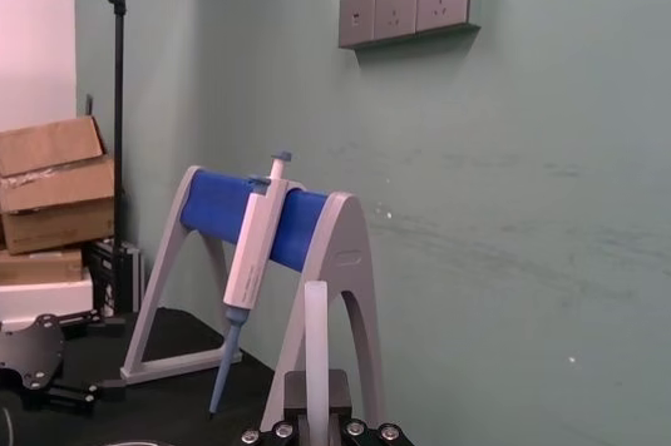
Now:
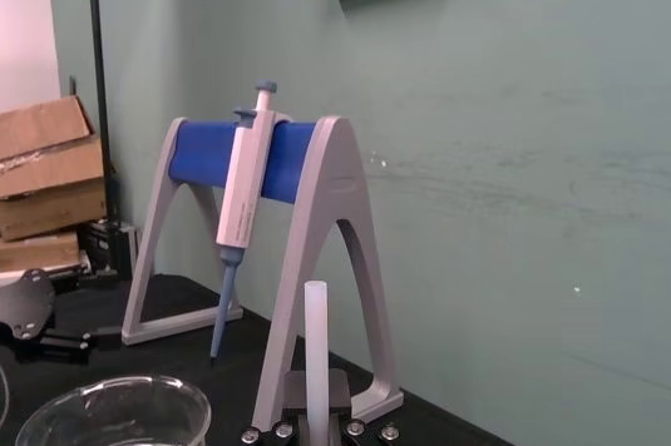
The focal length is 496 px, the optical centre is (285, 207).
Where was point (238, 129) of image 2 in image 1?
[252, 195]
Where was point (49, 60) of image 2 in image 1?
[68, 77]
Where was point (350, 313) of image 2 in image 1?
[347, 359]
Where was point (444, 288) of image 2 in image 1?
[442, 344]
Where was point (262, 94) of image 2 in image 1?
[277, 163]
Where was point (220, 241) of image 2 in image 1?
[227, 300]
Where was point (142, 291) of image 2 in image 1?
[146, 330]
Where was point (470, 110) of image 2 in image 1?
[477, 174]
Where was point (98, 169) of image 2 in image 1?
[108, 190]
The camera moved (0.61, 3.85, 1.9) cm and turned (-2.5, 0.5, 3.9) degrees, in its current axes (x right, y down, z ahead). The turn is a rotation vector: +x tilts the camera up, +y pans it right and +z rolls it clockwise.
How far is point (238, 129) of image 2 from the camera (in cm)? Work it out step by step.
Same point in image 1: (252, 195)
Lens distortion: small
Corrected for the turn = (252, 195) rotated by (2.5, -0.5, -3.9) degrees = (246, 176)
Shift in y = 176 - 129 = 47 px
Pixels from centre = 176 - 207 = -31 px
Depth = (focal length * move down - pixels from centre * move ahead) / shift = (496 * 3.85 - (-31) * 1.9) / 47 = (1909.6 - (-58.9)) / 47 = 1968.5 / 47 = 41.9 cm
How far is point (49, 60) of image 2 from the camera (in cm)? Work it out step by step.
Same point in image 1: (68, 77)
Lens distortion: small
Corrected for the turn = (68, 77) rotated by (2.5, -0.5, -3.9) degrees = (51, 69)
Shift in y = 69 - 60 = 9 px, too small to triangulate
Estimated depth ≈ 240.2 cm
